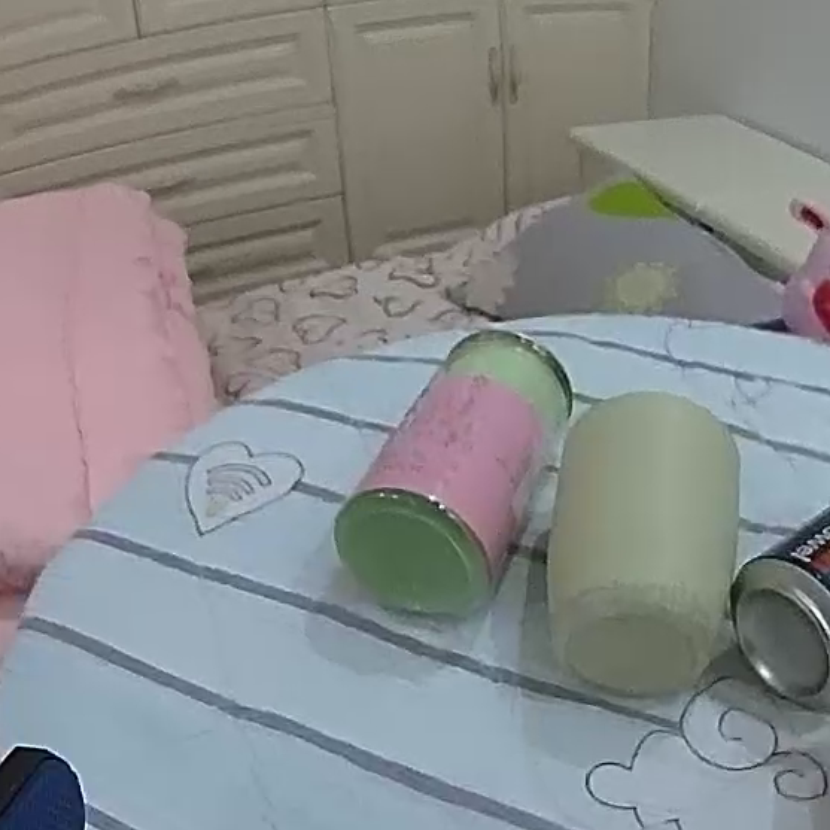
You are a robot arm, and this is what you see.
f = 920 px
Q: Is the pale green cup closest to the right or left edge of the photo? Format: JSON
A: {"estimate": "right"}
Q: To move the pale green cup toward the frame edge it is already nearest, should the wrist yaw right or left? Format: JSON
A: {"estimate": "left"}
